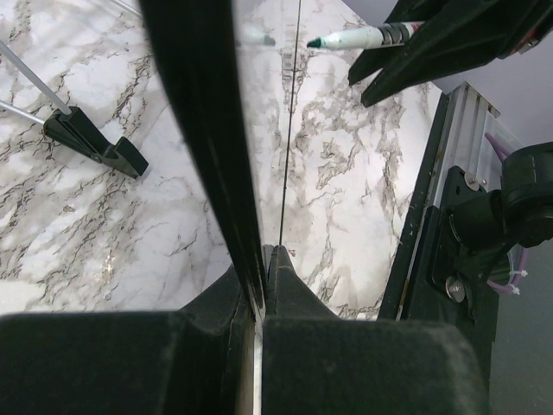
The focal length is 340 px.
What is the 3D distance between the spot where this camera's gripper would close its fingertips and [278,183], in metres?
0.193

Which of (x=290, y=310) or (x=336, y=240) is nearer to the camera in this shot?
(x=290, y=310)

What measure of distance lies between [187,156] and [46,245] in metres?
0.129

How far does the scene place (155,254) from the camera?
0.259m

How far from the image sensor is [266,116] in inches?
14.23

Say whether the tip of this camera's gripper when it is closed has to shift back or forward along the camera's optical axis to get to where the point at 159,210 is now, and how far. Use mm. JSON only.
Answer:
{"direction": "forward", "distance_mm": 124}

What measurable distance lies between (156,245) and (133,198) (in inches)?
1.66

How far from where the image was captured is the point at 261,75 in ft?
1.244

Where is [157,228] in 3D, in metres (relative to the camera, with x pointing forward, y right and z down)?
(0.267, -0.096, 0.013)

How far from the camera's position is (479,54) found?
0.628 feet

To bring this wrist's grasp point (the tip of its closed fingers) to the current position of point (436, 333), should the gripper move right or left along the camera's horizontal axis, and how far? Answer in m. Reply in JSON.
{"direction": "right", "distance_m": 0.021}

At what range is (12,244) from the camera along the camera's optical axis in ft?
0.724

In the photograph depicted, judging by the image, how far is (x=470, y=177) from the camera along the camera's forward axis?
1.598 ft

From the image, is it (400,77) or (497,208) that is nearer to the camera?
(400,77)

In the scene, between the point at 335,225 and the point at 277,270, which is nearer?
the point at 277,270

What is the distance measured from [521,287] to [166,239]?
46.3cm

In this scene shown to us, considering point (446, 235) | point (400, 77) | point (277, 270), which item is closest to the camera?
point (277, 270)

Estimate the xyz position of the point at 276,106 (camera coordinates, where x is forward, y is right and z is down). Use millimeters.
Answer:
(374, -3, -116)

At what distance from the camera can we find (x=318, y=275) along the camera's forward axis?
1.046 ft

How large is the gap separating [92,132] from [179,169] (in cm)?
7.3

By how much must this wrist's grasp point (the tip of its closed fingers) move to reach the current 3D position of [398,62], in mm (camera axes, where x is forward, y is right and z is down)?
(31, 71, -98)

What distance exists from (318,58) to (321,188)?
0.630 feet

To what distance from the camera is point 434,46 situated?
175mm

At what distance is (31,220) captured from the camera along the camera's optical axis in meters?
0.230

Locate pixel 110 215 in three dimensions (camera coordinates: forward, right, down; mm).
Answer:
(254, -127, 3)

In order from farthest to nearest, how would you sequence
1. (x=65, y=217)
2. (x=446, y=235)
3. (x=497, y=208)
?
(x=446, y=235) > (x=497, y=208) > (x=65, y=217)

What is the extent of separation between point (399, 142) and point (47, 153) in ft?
1.298
